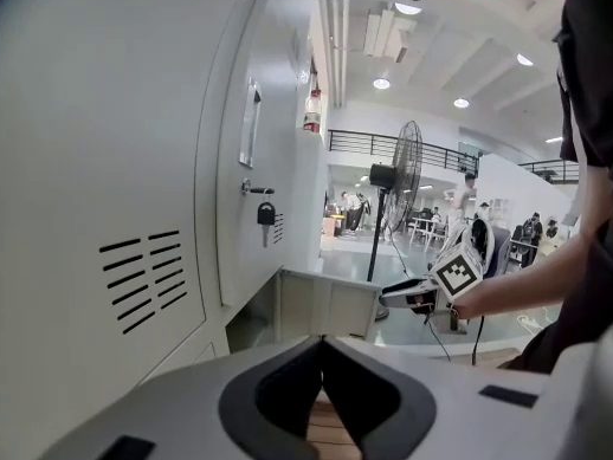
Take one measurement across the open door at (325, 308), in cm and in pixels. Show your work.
Actual size ≈ 26.5 cm
Edge pixels: (272, 304), (373, 312)
Apparent size = √((373 - 272)² + (312 - 304)²) = 101 px
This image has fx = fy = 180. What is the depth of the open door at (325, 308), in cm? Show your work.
Depth = focal length × actual size / apparent size = 180 × 26.5 / 101 = 47.2 cm
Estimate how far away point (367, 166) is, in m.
5.528
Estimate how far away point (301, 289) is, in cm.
44.6
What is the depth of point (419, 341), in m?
1.110
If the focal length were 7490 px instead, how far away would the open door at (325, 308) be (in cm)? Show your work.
Depth = focal length × actual size / apparent size = 7490 × 26.5 / 101 = 1965.2 cm
